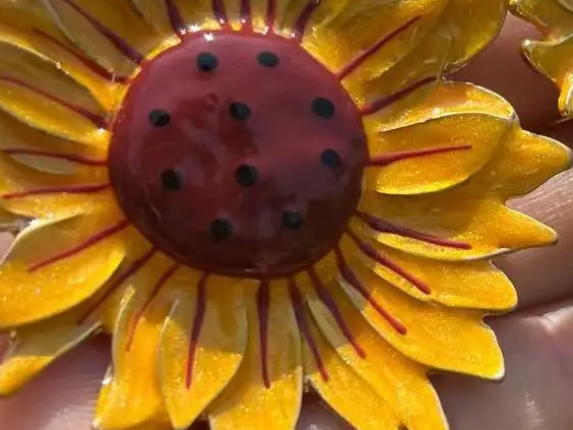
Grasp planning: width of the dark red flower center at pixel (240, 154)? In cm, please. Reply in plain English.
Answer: To fit around the dark red flower center at pixel (240, 154), the fingers should spread 2.2 centimeters.
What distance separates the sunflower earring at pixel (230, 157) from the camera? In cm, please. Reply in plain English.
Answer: Looking through the camera, the sunflower earring at pixel (230, 157) is about 16.9 centimeters away.
